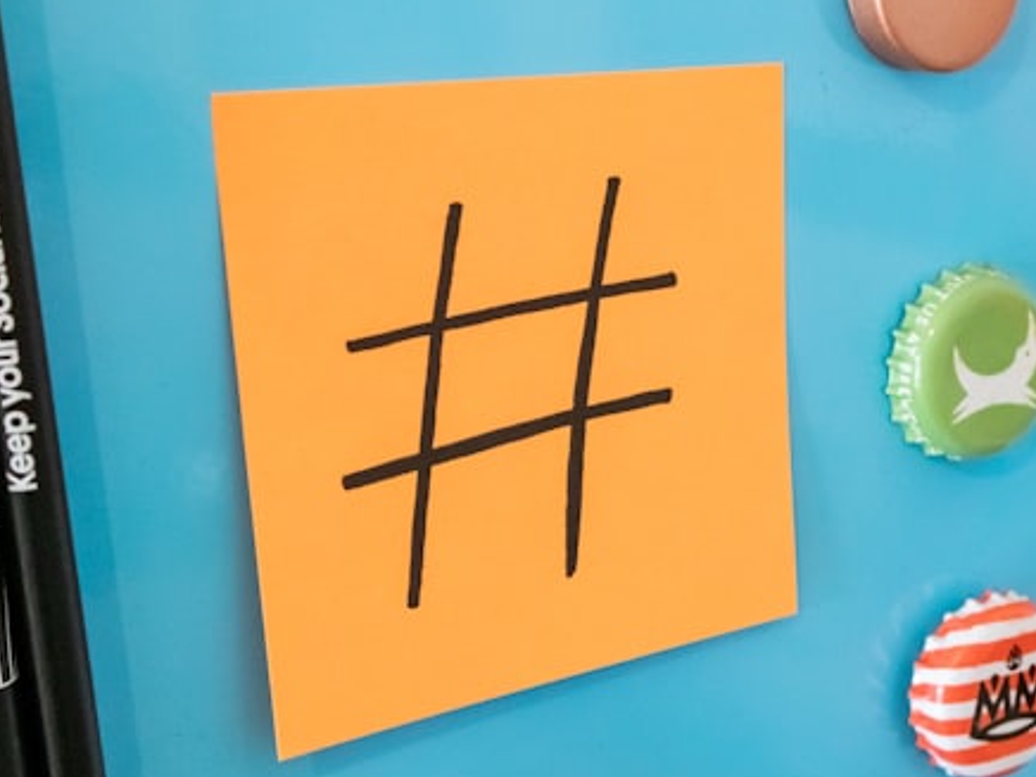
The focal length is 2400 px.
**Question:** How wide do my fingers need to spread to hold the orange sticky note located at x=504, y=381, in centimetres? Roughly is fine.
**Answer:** About 8 centimetres.

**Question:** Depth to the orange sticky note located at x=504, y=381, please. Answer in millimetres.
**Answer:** Approximately 288 millimetres.

